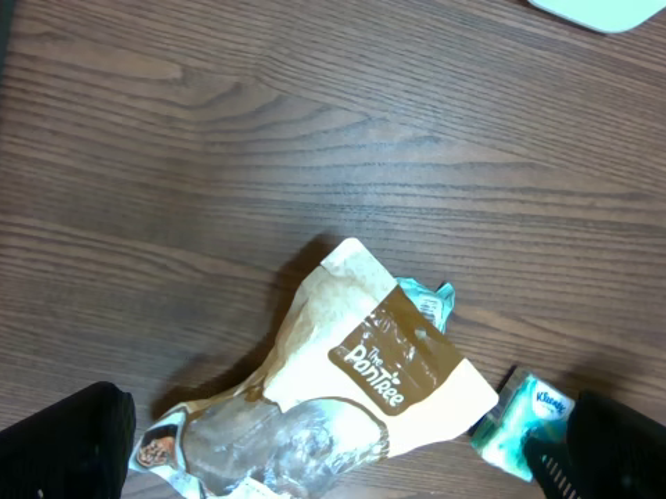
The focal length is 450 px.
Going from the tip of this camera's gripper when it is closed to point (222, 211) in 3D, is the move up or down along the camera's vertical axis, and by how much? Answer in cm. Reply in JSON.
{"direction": "up", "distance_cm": 6.1}

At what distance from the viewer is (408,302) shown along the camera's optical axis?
286 mm

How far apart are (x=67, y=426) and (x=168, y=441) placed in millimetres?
256

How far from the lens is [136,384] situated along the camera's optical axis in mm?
329

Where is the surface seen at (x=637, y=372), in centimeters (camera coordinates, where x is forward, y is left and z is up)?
(38.0, -26.4, -10.7)

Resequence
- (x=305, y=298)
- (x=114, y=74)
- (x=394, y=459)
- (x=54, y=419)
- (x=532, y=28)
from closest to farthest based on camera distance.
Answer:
(x=54, y=419) → (x=305, y=298) → (x=114, y=74) → (x=532, y=28) → (x=394, y=459)

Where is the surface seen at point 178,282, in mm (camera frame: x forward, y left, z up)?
(323, 109, -23)

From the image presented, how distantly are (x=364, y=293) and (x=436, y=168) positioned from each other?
11.8cm

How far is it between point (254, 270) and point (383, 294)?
0.101 metres

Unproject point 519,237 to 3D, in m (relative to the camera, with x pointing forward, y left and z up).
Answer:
(0.349, -0.146, 0.009)

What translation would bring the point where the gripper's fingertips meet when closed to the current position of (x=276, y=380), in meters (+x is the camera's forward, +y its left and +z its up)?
(0.180, 0.036, -0.046)

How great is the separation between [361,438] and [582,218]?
0.241m

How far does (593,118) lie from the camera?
343 mm

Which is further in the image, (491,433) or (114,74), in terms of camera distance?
(491,433)

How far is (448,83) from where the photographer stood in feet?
1.069

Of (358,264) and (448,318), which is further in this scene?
(448,318)

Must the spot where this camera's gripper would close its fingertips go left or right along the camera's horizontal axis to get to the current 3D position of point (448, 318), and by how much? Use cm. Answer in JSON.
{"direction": "right", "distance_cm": 8.9}

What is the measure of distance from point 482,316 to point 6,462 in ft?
1.096

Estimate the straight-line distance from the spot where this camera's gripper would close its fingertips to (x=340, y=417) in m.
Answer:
0.220

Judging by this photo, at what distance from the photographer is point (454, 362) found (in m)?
0.292

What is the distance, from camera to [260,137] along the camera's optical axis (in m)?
0.316

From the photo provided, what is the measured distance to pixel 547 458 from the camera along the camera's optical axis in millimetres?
324

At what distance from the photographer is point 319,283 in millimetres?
278

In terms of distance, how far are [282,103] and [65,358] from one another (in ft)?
0.771

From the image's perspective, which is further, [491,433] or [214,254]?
[491,433]

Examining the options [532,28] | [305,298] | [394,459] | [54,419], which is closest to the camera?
[54,419]

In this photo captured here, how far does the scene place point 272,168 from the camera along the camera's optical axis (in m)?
0.319
